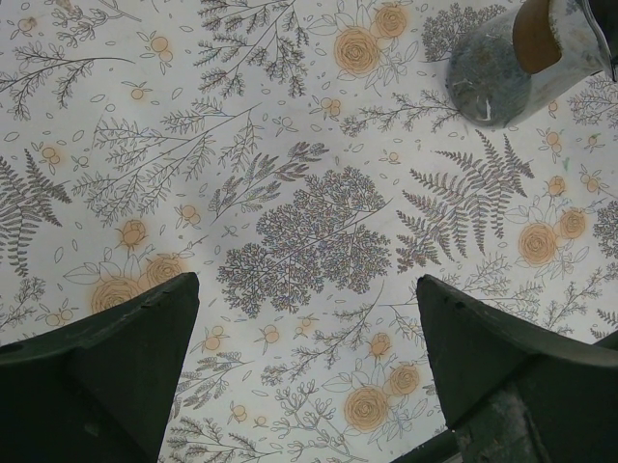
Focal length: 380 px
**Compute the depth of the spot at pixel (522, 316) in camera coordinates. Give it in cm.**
34 centimeters

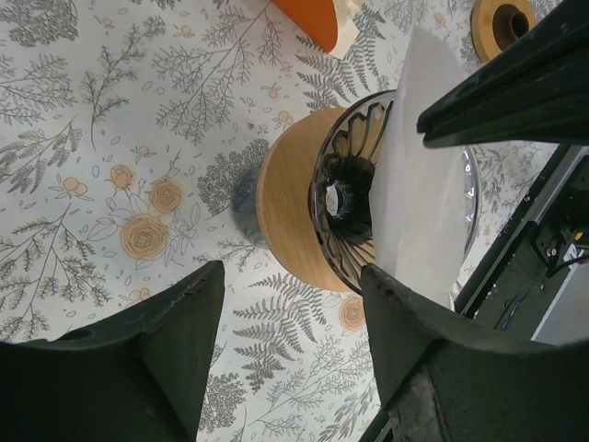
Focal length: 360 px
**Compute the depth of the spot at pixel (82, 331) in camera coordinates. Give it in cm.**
8 centimeters

